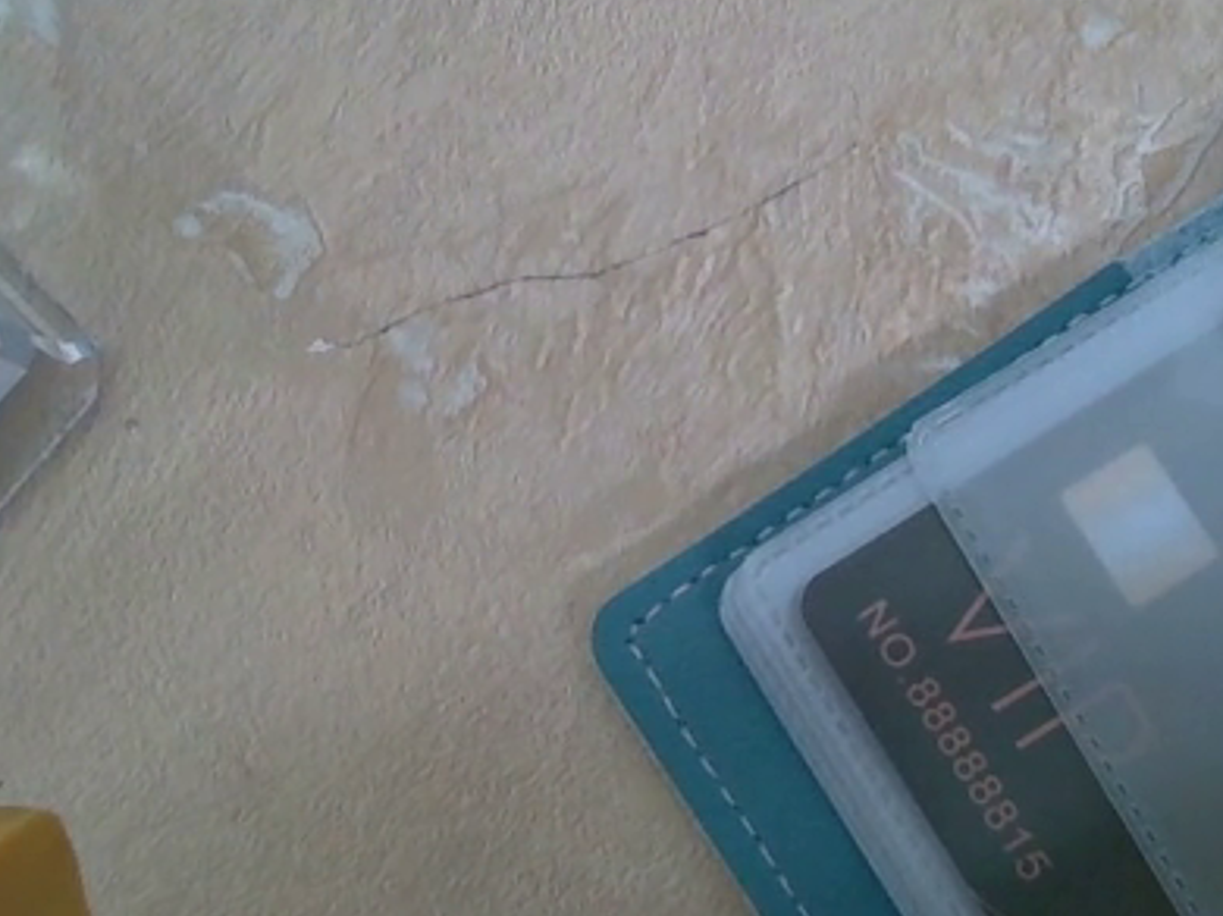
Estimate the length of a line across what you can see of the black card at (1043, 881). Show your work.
True size ≈ 1.3 cm
Edge pixels: (989, 914), (1126, 831)
Size in pixels = sqrt((1126 - 989)^2 + (914 - 831)^2) = 160 px
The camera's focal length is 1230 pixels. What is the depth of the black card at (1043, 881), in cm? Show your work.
Depth = focal length * true size / size in pixels = 1230 * 1.3 / 160 = 10.0 cm
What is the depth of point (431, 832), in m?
0.11
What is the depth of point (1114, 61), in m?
0.11
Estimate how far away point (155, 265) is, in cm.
12.3
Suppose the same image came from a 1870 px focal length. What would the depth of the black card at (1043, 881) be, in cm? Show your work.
Depth = focal length * true size / size in pixels = 1870 * 1.3 / 160 = 15.2 cm
